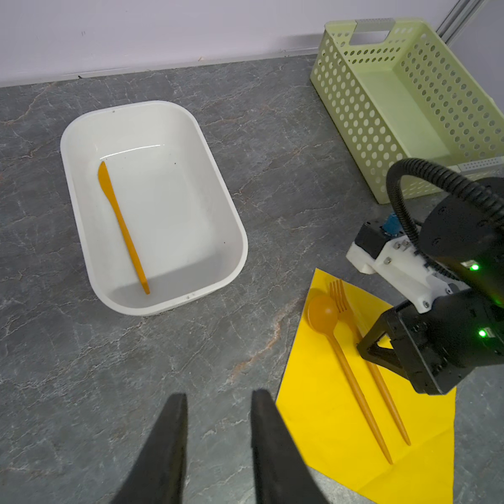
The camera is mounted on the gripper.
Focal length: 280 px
The lateral shift required before the jaws line up with the knife is 4.4 inches left.
The forward distance from the fingertips along the approach axis to the white tub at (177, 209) is 11.9 inches.
Relative to the jaws, the side-to-side position of the white tub is 1.8 inches left.
